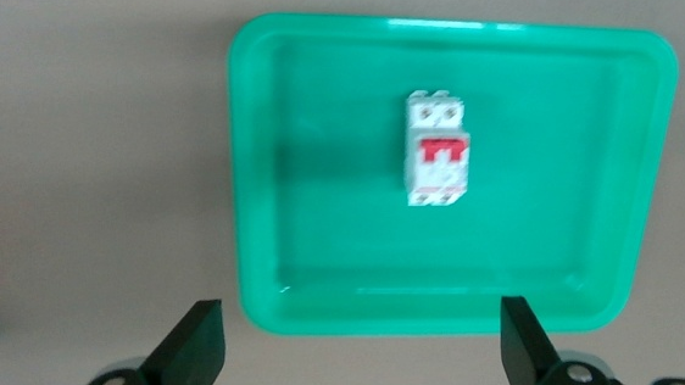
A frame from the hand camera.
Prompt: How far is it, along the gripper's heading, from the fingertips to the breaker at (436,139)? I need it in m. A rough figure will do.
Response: 0.15 meters

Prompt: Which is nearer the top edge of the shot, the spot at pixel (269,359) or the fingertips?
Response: the fingertips

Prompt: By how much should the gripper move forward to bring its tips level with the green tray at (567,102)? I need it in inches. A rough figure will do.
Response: 9 inches

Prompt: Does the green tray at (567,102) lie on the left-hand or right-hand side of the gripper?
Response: right

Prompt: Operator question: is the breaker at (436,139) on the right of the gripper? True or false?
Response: true

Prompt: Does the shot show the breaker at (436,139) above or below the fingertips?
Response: above

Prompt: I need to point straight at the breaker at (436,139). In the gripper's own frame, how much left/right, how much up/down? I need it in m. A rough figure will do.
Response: 0.04 meters right, 0.04 meters up

